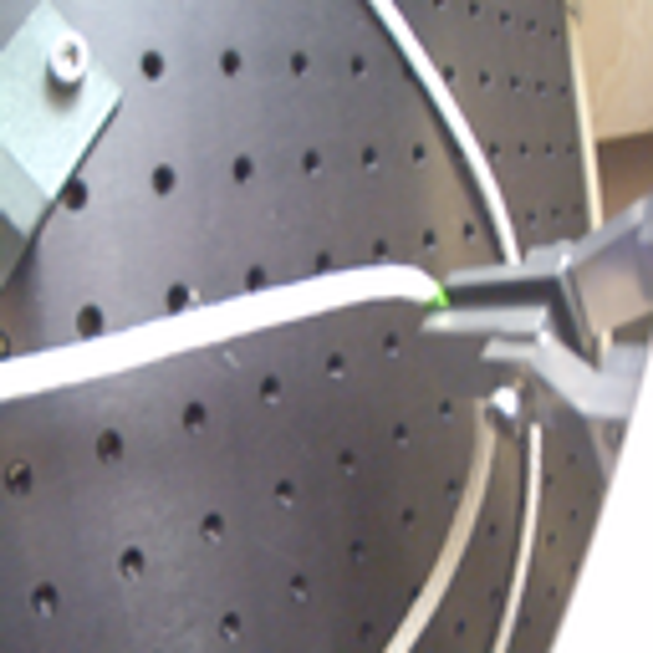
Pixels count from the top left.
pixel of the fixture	38,130
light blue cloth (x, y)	Not in frame.
